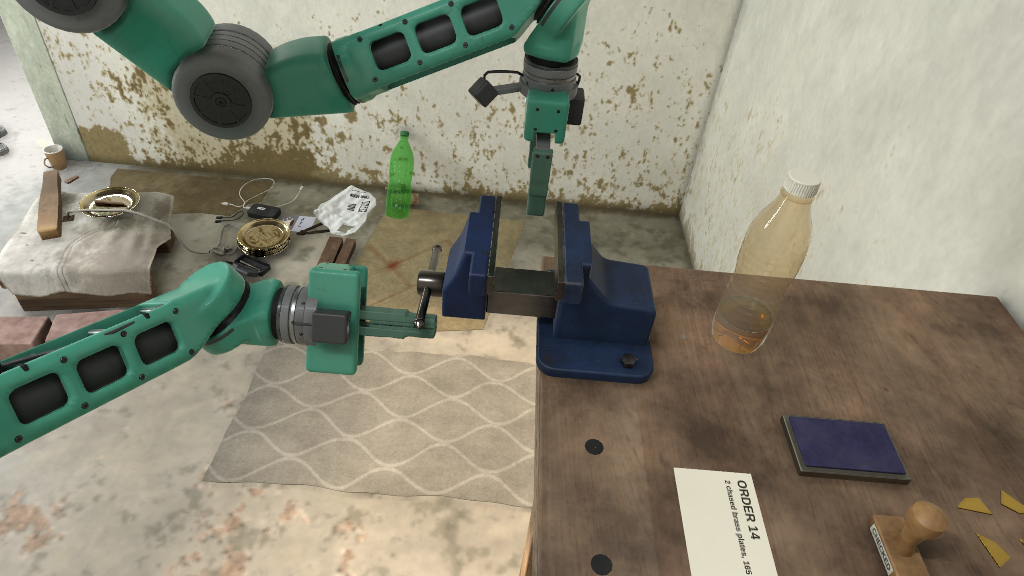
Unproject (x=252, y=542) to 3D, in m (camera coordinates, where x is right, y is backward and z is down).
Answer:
(-0.571, -1.453, 0.560)

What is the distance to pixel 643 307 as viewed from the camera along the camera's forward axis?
0.709 m

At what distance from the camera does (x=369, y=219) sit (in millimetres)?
2380

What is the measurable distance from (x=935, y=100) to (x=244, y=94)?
1037mm

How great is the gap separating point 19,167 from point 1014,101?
2954 mm

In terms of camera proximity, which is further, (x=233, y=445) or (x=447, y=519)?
(x=233, y=445)

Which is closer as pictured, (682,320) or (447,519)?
(682,320)

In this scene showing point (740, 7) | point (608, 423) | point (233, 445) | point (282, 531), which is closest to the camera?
point (608, 423)

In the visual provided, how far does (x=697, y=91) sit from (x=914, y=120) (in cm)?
118.1

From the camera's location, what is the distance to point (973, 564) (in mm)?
592

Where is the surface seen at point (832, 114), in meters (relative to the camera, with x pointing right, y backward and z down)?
(0.681, -1.403, -0.369)

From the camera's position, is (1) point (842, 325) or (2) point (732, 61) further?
(2) point (732, 61)

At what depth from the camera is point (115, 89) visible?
2315mm

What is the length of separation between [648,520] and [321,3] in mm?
2000

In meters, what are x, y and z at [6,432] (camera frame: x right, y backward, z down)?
(-0.395, -0.516, 0.113)

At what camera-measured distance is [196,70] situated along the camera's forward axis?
0.677 metres

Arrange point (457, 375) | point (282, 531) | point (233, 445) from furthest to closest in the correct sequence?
point (457, 375) > point (233, 445) > point (282, 531)

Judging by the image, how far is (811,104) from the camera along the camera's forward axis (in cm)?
150.6

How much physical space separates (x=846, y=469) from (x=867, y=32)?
1006 millimetres

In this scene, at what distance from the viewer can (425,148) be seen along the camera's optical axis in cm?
241.7

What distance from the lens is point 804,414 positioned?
707mm

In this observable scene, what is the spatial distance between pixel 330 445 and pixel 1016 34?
155.5cm

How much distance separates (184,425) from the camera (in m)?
1.665
